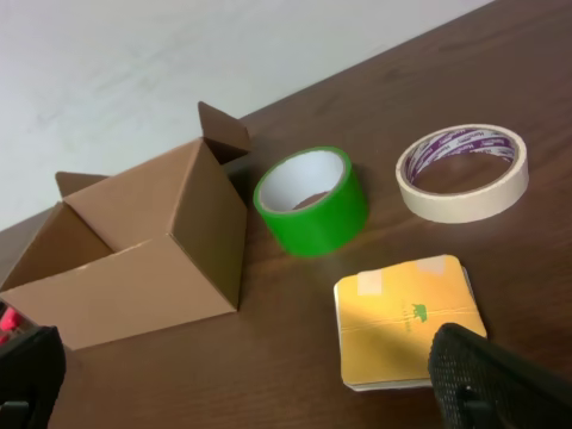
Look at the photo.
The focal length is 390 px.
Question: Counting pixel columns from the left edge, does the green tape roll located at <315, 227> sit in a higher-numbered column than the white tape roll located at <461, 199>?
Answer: No

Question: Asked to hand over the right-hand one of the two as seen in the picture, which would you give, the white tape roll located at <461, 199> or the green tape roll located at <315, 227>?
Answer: The white tape roll

